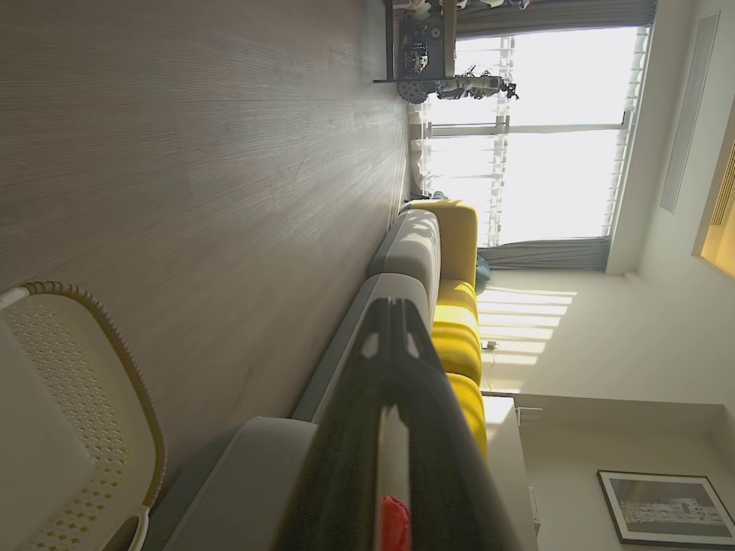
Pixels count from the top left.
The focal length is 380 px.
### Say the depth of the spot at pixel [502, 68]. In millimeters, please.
3356 millimeters.

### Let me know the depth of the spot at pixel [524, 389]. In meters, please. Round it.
2.43 meters.

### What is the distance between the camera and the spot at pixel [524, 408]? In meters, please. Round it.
2.43 meters.

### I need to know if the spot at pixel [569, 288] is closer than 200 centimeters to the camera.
No.

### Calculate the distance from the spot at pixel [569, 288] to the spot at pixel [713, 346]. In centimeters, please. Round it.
128 centimeters.

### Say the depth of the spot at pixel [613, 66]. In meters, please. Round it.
3.23 meters.

